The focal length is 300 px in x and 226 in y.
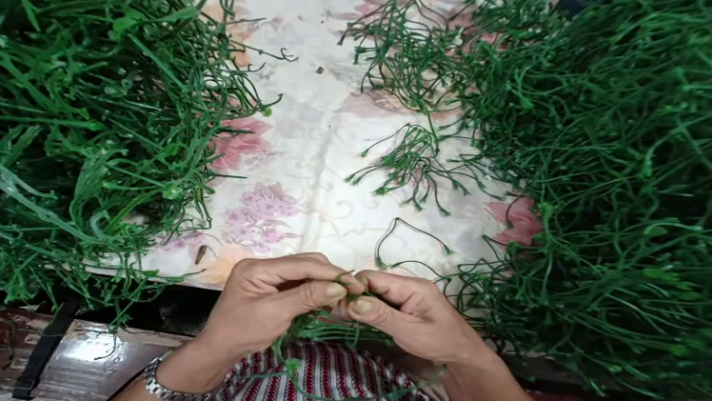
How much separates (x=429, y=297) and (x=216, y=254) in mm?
190

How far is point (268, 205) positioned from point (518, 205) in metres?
0.26

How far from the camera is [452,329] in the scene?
19.1cm

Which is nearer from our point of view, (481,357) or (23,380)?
(481,357)

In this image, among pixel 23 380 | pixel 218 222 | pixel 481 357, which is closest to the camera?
pixel 481 357

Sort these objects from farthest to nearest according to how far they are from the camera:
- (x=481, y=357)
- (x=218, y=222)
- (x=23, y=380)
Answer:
(x=23, y=380), (x=218, y=222), (x=481, y=357)

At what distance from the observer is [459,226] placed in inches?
12.84

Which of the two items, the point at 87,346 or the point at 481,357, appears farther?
the point at 87,346

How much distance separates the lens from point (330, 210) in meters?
0.31

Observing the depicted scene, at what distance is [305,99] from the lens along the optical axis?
386mm

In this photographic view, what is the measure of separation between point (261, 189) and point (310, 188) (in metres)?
0.05

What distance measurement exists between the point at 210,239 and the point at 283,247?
0.07 meters

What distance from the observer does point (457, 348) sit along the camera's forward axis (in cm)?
18.9

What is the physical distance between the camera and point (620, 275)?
20.3 centimetres

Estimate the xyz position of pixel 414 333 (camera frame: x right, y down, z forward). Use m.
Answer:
(0.037, 0.110, 0.180)

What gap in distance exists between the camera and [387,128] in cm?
37.8

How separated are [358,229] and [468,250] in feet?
0.37

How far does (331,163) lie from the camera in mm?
335

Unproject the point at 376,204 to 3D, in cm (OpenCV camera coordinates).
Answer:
(1.9, 0.8, 32.2)

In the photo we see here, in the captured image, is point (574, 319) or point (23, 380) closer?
point (574, 319)

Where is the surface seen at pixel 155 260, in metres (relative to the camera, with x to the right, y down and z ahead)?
(-0.184, 0.071, 0.242)

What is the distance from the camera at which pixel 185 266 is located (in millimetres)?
245

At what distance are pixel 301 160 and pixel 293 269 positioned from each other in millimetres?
202
